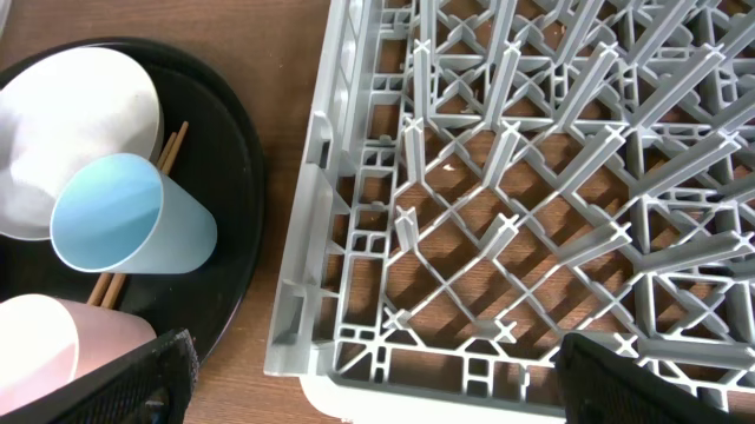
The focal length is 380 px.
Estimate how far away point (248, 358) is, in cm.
28.4
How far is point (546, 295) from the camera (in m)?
0.269
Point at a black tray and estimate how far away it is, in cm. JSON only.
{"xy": [190, 300], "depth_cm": 29.9}
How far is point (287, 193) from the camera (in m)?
0.318
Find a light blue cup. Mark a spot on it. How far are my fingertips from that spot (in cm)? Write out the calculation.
Where the fingertips would meet: pixel (373, 351), depth ≈ 9.5 cm
Light blue cup: pixel (132, 227), depth ≈ 28.4 cm
Forward = object depth − fingertip depth = 28.4 − 9.5 = 18.9 cm
Right of the fingertips ≈ -18.0 cm
Down from the fingertips ≈ -2.2 cm
Straight-line distance = √(forward² + right² + down²) = √(18.9² + (-18.0)² + (-2.2)²) = 26.2 cm
